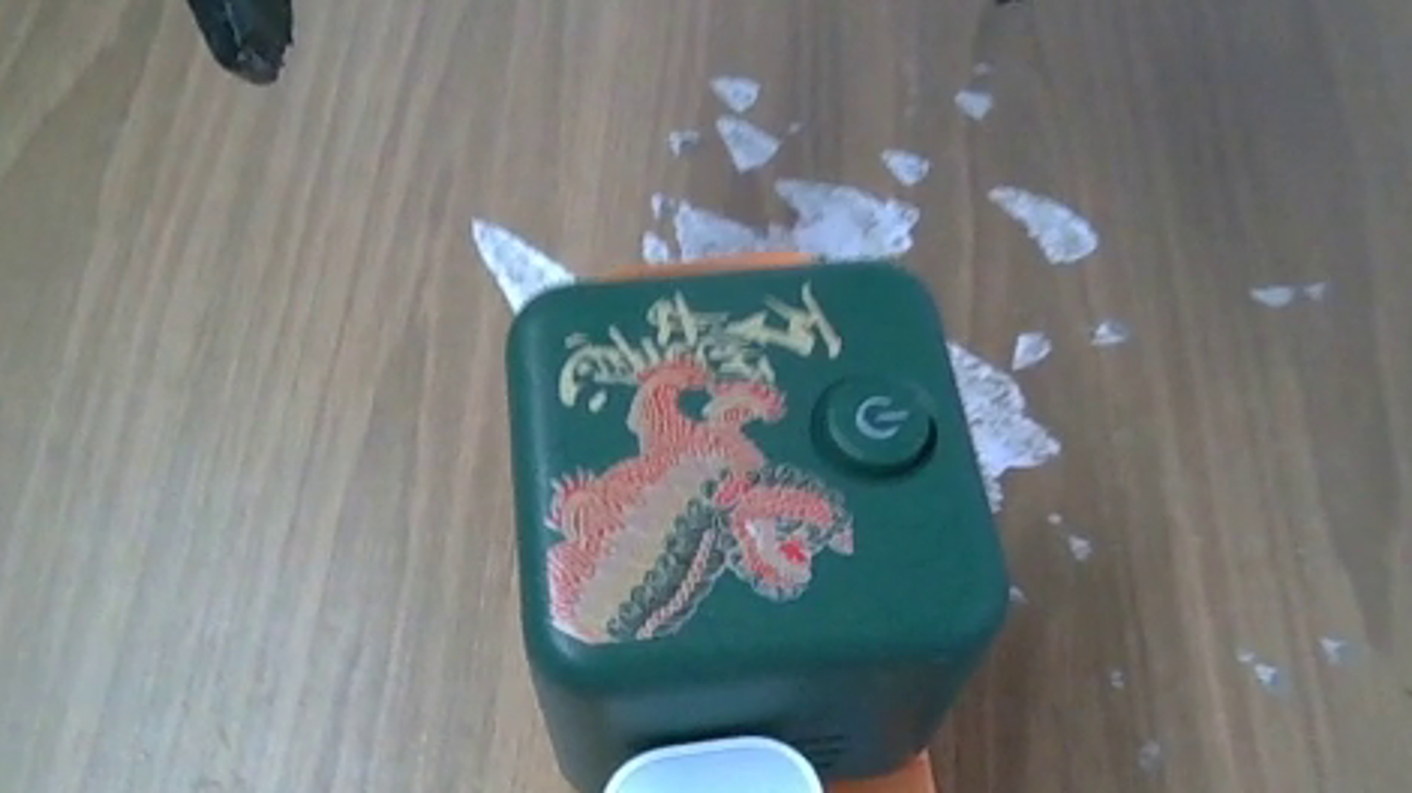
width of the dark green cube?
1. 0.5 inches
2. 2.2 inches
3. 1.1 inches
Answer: 2. 2.2 inches
